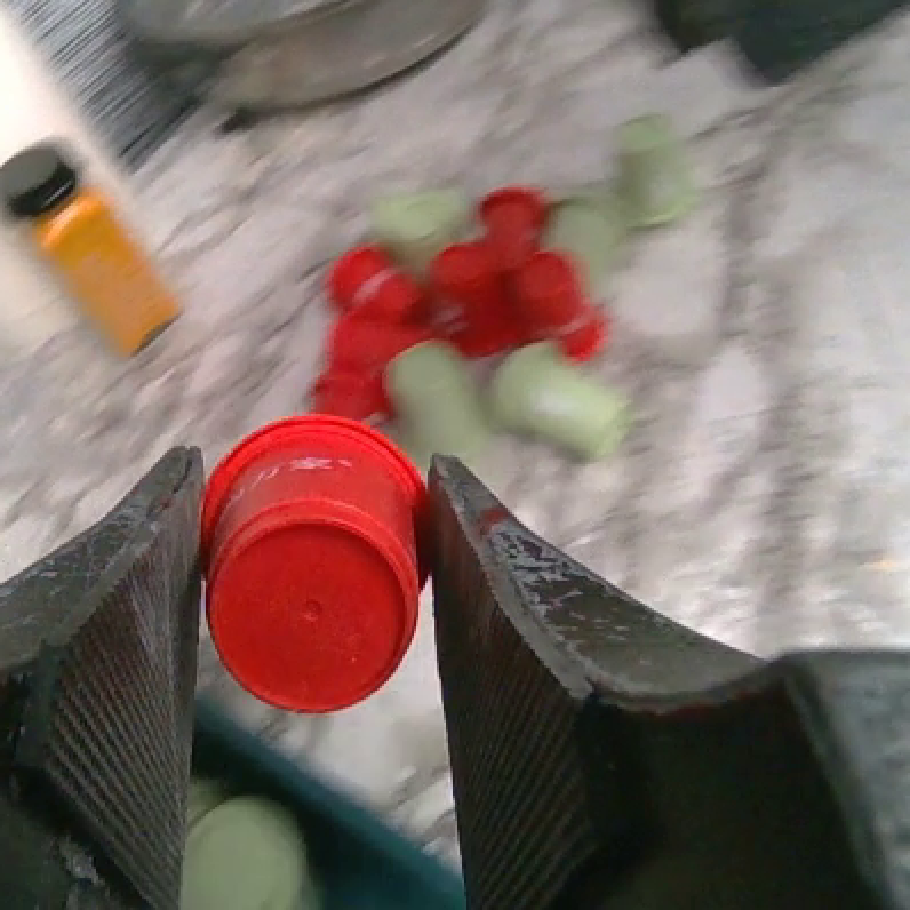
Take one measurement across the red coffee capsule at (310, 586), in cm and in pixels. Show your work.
Real span: about 4.2 cm
Edge pixels: (304, 711), (319, 415)
Span in pixels = sqrt((319 - 304)^2 + (711 - 415)^2) = 296 px
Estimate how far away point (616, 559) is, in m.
0.30
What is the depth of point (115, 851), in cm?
8.3
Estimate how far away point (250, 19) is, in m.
0.64
